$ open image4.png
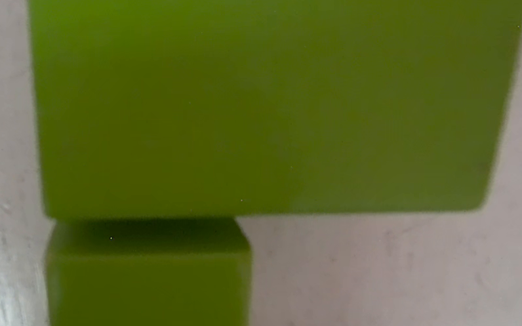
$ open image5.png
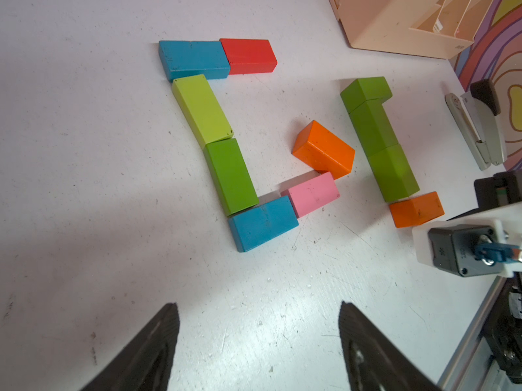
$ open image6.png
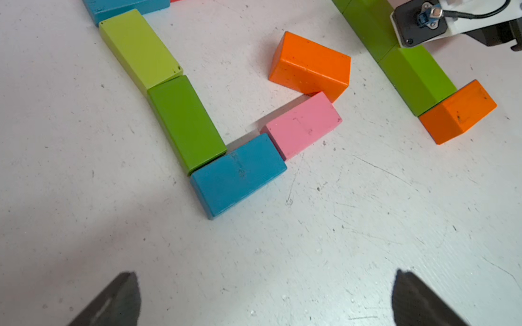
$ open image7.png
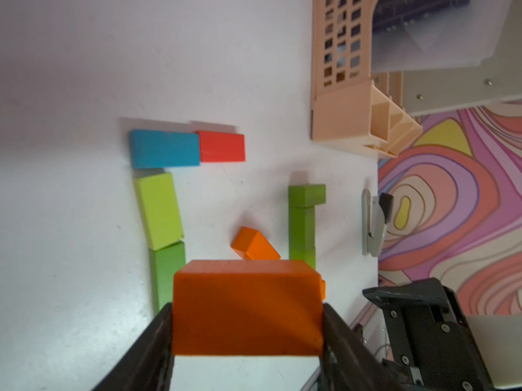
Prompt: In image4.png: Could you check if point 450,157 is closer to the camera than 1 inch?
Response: no

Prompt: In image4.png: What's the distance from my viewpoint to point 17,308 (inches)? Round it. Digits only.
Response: 3

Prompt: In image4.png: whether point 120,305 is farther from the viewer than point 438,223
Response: no

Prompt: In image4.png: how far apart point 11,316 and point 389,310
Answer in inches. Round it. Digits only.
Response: 3

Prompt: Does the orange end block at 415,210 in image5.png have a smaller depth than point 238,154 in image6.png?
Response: no

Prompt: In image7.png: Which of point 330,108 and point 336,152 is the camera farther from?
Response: point 336,152

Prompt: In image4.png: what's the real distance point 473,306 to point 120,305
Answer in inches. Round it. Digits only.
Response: 3

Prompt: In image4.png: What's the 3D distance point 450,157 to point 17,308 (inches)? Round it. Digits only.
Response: 3

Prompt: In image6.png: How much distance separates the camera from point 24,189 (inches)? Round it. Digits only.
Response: 7

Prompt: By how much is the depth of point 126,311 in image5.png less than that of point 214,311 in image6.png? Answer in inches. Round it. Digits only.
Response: 2

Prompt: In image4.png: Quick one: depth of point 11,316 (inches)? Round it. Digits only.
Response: 3

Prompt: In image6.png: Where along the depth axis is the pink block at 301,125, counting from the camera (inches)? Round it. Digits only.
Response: 9

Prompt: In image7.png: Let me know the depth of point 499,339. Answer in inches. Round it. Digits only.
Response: 9

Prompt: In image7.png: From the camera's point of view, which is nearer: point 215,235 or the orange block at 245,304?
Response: orange block at 245,304

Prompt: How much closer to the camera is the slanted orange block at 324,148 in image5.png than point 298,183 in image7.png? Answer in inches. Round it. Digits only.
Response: 5

